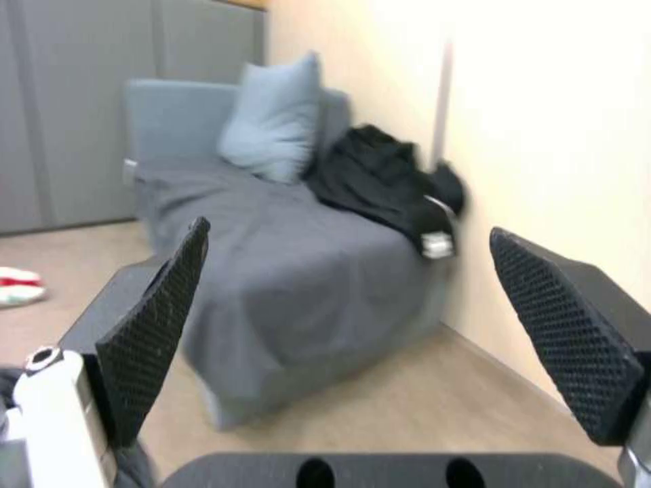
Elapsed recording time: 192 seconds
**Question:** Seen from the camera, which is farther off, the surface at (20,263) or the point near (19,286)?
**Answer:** surface at (20,263)

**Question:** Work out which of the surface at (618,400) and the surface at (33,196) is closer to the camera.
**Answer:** surface at (618,400)

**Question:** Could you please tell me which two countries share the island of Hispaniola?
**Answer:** Haiti and the Dominican Republic

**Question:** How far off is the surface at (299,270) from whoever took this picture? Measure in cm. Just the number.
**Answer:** 66.5

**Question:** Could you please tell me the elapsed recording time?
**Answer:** The elapsed recording time is 192 seconds.

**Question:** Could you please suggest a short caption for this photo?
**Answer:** Grey-covered couch in a room corner

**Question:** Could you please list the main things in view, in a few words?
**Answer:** Couch, cushion, grey cover, black fabric, gripper

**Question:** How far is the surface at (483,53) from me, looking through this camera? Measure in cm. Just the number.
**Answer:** 89.6

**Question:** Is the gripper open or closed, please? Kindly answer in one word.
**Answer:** Open

